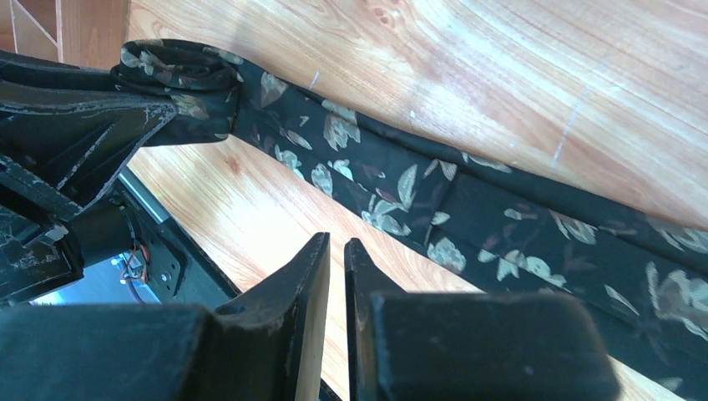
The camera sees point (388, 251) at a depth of 231 mm.
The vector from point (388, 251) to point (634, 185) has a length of 131 mm.
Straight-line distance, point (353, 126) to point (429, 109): 44 mm.
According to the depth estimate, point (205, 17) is 258 mm from the camera.
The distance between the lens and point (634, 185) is 149 mm.
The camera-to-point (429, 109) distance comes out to 188 mm.
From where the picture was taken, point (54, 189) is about 169 mm away.
